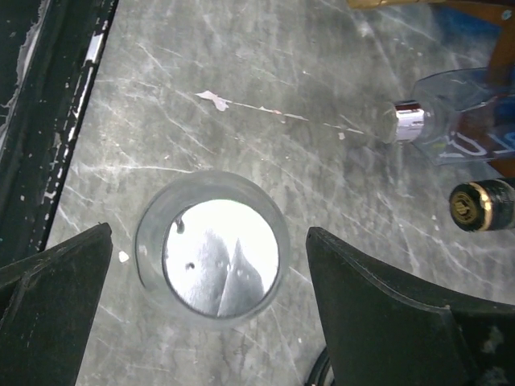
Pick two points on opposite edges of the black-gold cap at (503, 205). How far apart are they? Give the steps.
Real span ≈ 2.7 cm
Endpoints: (500, 178), (506, 228)
Span in pixels = sqrt((506 - 500)^2 + (228 - 178)^2) = 50 px
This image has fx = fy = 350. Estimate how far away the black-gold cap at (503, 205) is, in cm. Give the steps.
Distance from the camera = focal length * real span / span in pixels = 350 * 2.7 / 50 = 18.9 cm
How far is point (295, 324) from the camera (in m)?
0.33
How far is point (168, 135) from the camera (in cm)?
34.5
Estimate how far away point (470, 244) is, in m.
0.34
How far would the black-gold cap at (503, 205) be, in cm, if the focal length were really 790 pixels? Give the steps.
Distance from the camera = focal length * real span / span in pixels = 790 * 2.7 / 50 = 42.7 cm
